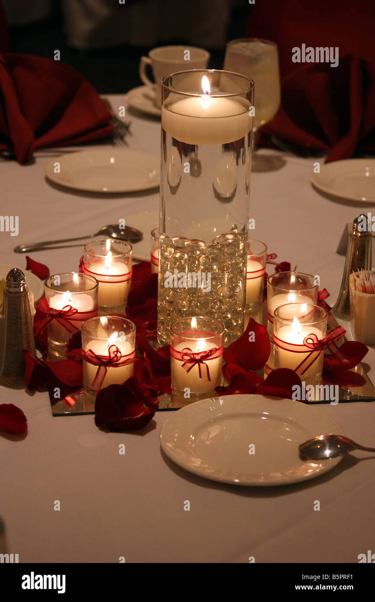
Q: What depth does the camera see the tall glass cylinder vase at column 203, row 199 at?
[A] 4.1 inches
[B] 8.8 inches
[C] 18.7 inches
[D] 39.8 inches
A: D
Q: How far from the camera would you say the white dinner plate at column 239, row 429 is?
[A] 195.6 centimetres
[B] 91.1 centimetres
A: B
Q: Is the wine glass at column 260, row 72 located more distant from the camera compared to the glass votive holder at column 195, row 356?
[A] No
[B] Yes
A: B
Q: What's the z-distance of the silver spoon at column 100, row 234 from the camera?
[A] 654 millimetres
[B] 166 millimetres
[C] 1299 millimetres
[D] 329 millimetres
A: C
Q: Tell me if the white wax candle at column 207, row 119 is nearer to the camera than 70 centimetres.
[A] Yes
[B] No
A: B
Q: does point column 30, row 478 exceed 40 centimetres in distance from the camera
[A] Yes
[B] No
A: A
